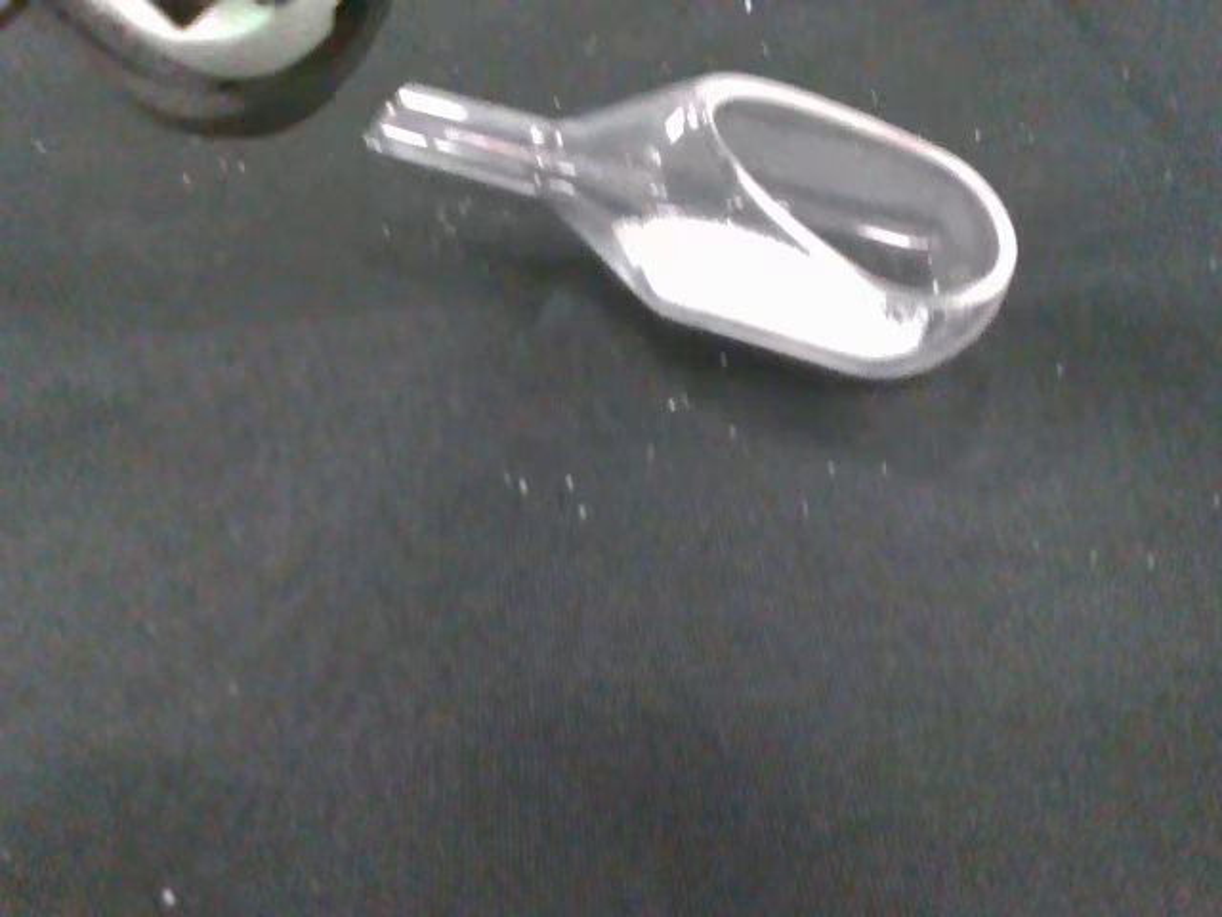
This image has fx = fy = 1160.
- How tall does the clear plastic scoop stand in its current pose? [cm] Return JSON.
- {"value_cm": 3.0}
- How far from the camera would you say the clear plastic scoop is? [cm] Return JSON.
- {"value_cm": 16.0}
